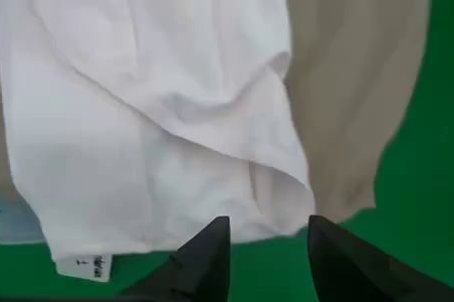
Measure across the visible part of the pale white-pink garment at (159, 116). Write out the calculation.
Real size ≈ 12.5 cm
Edges: (6, 132), (287, 103)
Size in pixels = sqrt((287 - 6)^2 + (132 - 103)^2) = 282 px
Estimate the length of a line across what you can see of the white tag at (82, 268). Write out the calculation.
Real size ≈ 3.6 cm
Edges: (57, 268), (110, 268)
Size in pixels = 110 - 57 = 53 px
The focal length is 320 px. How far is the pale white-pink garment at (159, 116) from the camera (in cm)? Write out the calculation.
Distance = focal length * real size / size in pixels = 320 * 12.5 / 282 = 14.2 cm
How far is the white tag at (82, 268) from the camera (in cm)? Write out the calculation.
Distance = focal length * real size / size in pixels = 320 * 3.6 / 53 = 21.7 cm
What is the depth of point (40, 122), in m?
0.134
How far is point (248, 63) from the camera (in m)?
0.151
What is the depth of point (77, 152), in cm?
14.0
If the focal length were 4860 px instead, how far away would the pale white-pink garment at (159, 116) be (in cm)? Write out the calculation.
Distance = focal length * real size / size in pixels = 4860 * 12.5 / 282 = 215.4 cm
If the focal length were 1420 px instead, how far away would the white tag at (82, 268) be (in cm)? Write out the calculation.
Distance = focal length * real size / size in pixels = 1420 * 3.6 / 53 = 96.5 cm
